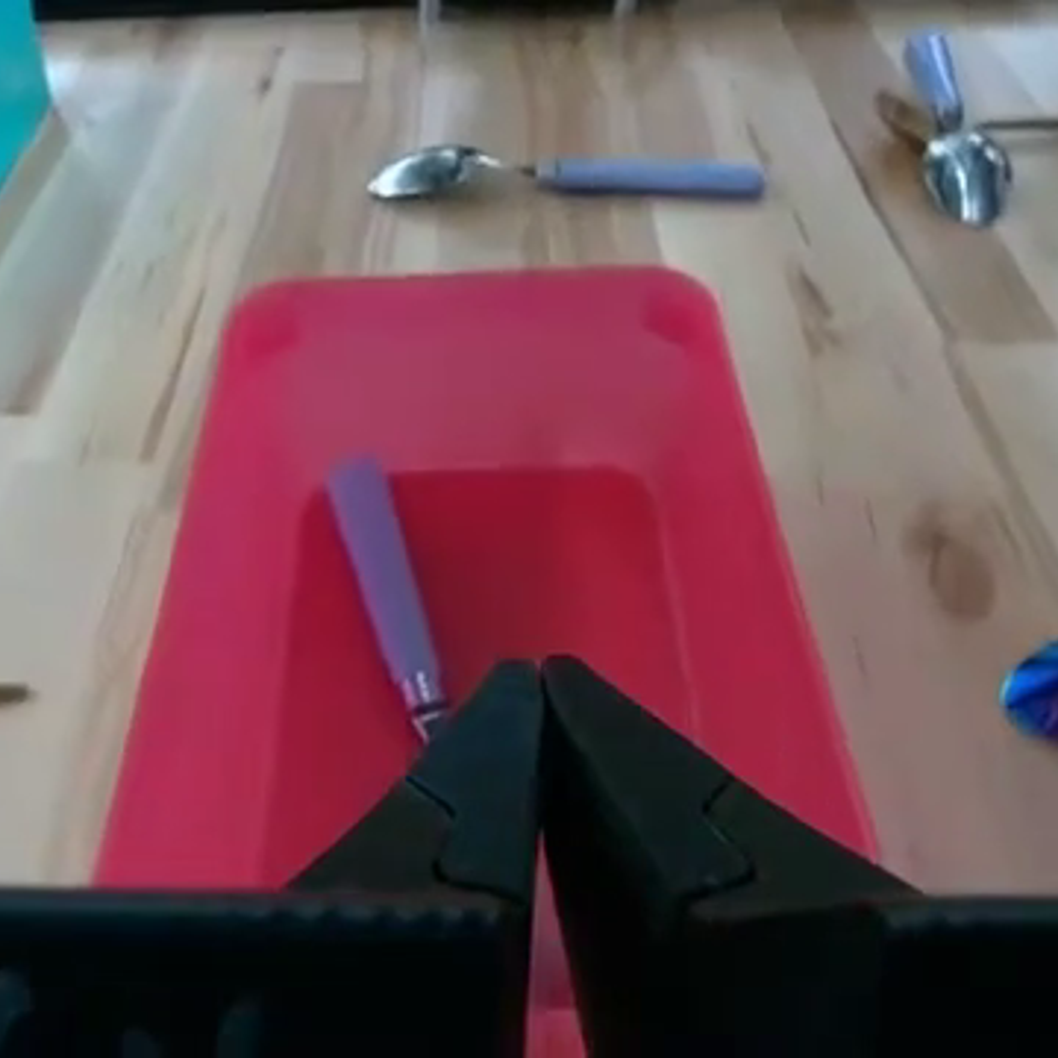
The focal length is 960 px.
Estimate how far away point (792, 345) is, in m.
0.335
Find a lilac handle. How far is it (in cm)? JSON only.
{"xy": [574, 174], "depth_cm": 40.4}
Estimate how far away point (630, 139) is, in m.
0.432
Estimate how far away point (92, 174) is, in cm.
43.2
